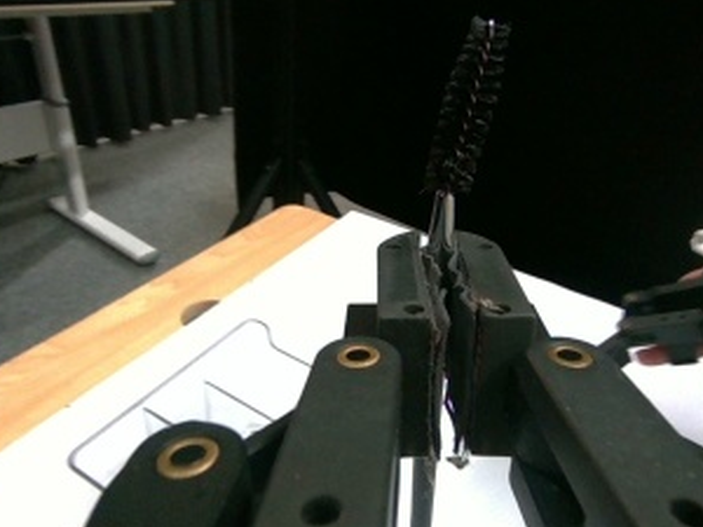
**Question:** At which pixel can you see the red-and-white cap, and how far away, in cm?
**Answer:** There isn't a red-and-white cap in this view.

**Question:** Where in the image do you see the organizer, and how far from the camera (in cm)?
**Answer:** x=188, y=406, 29 centimeters

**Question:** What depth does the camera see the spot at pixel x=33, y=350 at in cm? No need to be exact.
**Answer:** 46 centimeters

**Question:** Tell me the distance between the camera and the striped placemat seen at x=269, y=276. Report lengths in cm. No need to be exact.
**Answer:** I can't find the striped placemat in this picture.

